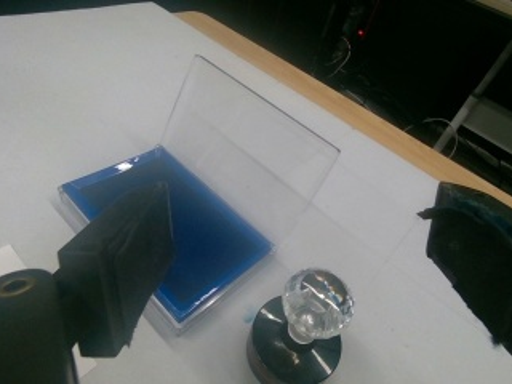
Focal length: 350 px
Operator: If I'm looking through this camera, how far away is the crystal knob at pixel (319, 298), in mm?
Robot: approximately 161 millimeters
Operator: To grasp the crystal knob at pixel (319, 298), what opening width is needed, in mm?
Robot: approximately 33 millimeters
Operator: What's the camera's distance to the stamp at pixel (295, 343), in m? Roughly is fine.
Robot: approximately 0.19 meters
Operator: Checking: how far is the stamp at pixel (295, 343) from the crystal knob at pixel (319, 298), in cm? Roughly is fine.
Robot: approximately 4 centimeters
